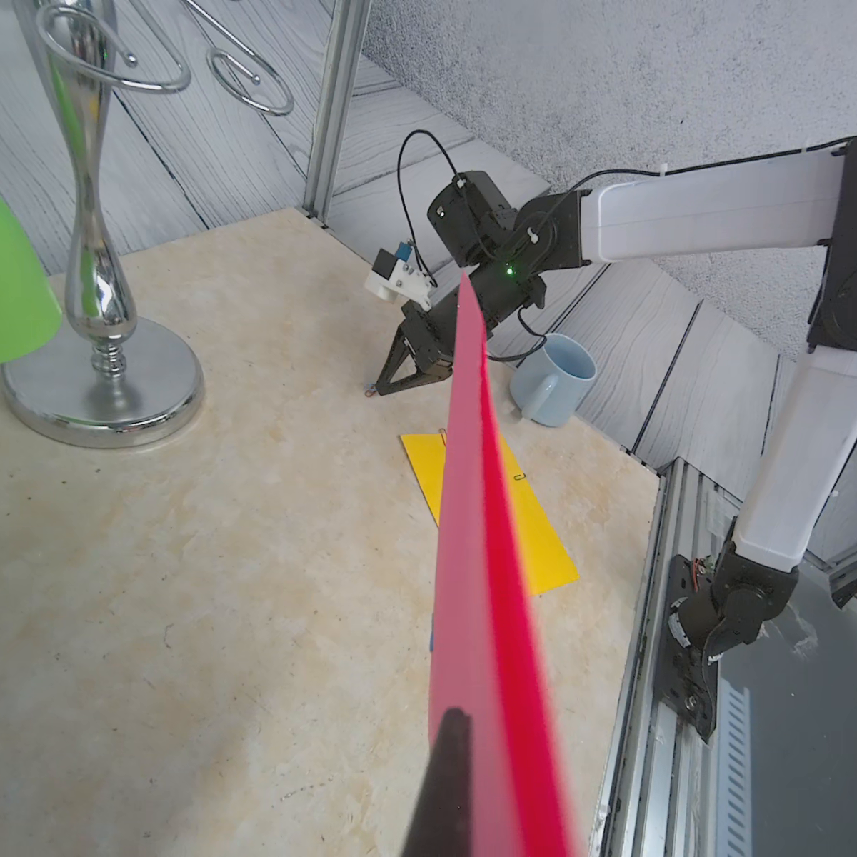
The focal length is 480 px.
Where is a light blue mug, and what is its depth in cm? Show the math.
Position in the image: (554, 379)
Endpoints: (526, 419), (578, 342)
Size in pixels = sqrt((578 - 526)^2 + (419 - 342)^2) = 93 px
Physical size ≈ 13.0 cm
Distance from the camera = focal length * physical size / size in pixels = 480 * 13.0 / 93 = 67.1 cm
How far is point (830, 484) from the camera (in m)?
0.395
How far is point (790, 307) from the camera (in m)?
0.638
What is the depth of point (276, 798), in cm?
31.1
